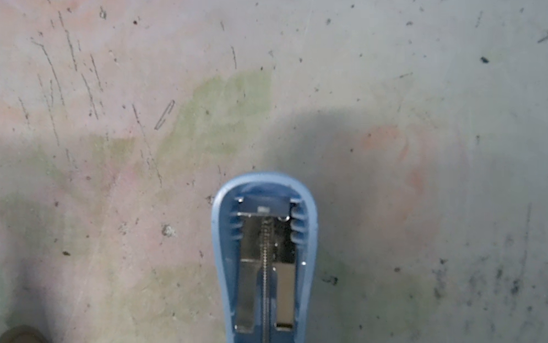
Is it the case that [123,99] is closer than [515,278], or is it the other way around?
[515,278]

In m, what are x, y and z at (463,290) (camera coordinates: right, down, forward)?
(0.061, 0.037, 0.125)

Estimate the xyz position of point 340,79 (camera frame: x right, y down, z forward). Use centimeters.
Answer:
(2.3, -3.0, 14.1)

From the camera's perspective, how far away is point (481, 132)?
0.134m

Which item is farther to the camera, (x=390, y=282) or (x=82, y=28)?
(x=82, y=28)

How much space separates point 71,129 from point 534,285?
172mm

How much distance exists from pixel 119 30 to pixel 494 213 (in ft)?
0.495

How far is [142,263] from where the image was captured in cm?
13.2

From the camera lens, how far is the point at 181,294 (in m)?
0.129

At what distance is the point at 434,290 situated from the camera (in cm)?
12.5

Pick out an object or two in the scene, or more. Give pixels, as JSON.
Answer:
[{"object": "blue stapler", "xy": [263, 269]}]

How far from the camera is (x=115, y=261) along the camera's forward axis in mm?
133

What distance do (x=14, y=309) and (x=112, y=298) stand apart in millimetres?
42

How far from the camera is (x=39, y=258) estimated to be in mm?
135

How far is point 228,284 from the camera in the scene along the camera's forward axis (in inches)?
4.25

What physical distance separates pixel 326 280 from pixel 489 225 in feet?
0.180

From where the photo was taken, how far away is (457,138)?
0.441 feet
